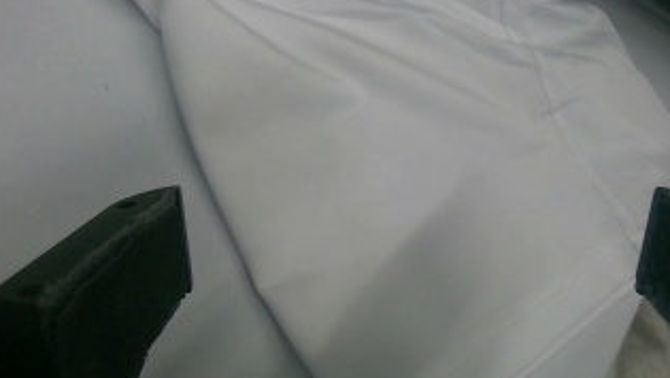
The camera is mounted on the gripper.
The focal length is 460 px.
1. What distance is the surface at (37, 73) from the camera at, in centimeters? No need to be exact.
13cm
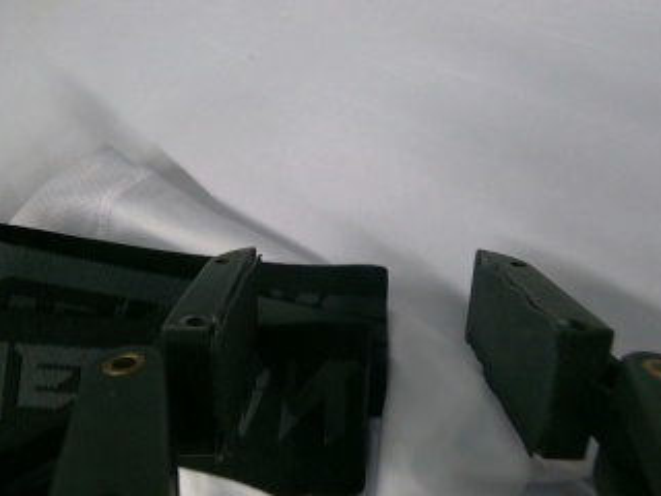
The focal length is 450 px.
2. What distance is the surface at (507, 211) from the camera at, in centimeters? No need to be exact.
12cm
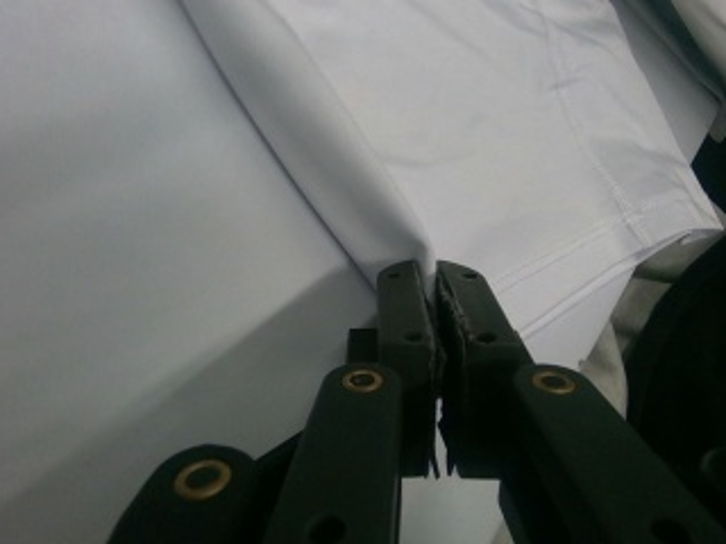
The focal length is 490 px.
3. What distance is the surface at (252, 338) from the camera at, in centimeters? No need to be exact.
10cm
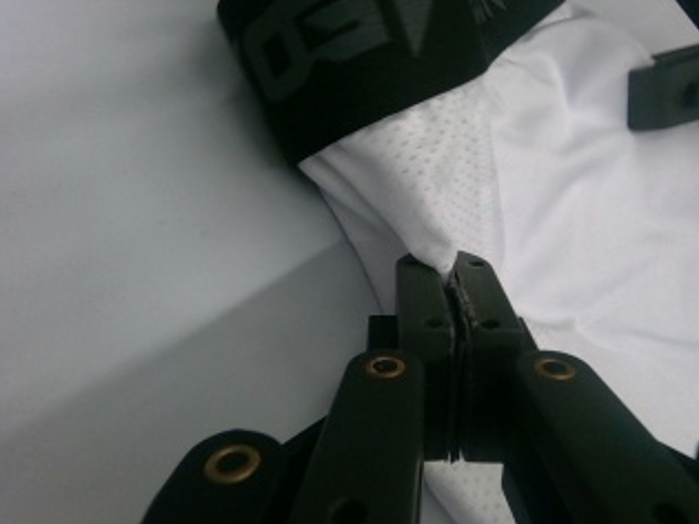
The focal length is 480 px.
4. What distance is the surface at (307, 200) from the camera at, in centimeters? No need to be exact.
10cm
